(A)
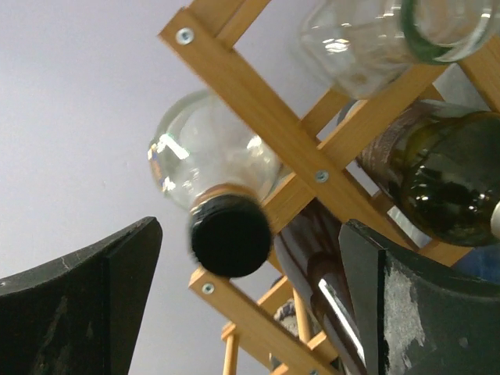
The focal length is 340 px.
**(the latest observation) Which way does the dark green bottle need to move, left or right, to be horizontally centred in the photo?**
left

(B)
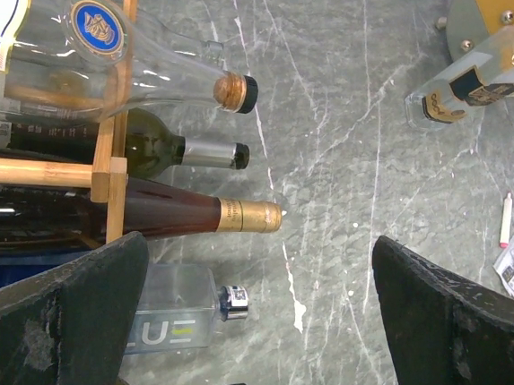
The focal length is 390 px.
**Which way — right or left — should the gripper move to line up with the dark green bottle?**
left

